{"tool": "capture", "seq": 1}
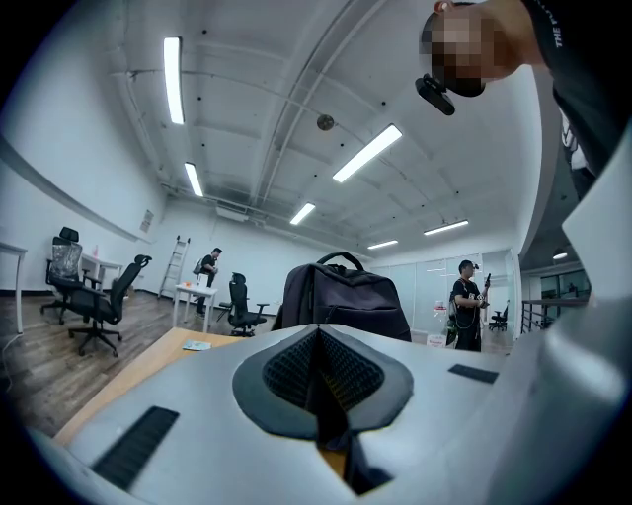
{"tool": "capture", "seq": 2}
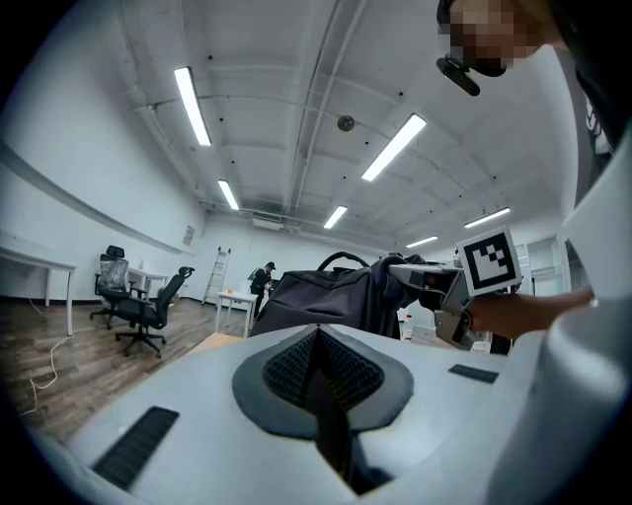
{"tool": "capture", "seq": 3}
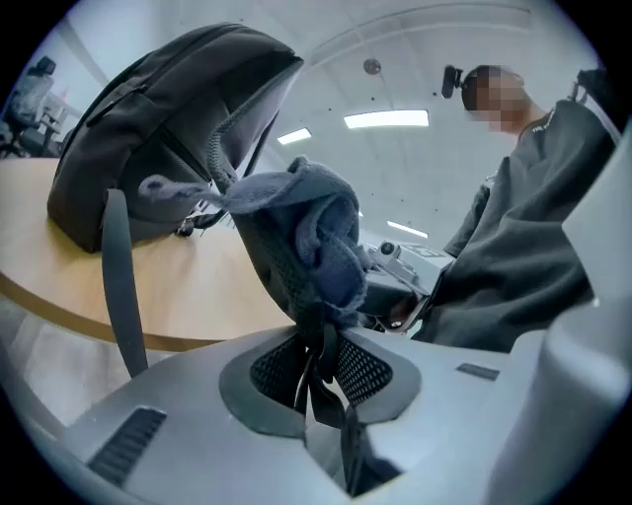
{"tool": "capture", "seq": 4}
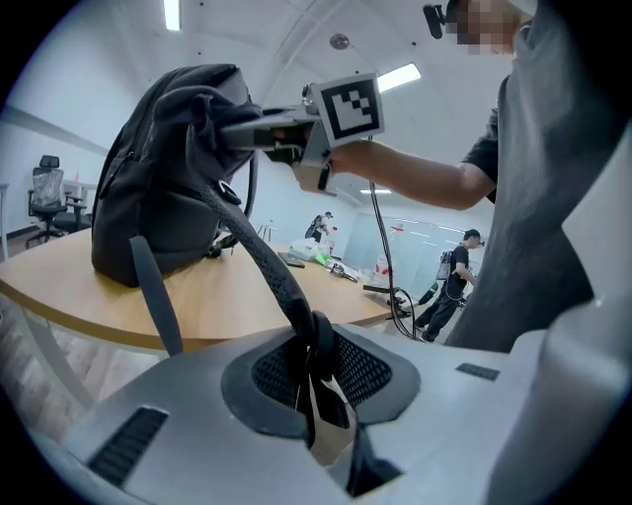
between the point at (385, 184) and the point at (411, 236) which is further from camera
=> point at (411, 236)
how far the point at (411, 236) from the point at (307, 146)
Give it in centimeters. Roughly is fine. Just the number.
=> 566
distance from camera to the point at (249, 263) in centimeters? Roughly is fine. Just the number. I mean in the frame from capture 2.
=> 449
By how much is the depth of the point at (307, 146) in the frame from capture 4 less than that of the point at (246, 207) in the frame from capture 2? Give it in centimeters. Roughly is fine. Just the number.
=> 432
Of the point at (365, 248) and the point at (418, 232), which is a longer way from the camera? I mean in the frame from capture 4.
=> point at (365, 248)
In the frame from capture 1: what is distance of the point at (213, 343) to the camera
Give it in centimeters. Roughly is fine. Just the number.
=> 55
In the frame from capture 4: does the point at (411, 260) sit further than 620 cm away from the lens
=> No.
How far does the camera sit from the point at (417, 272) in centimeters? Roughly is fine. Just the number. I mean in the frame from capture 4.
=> 440
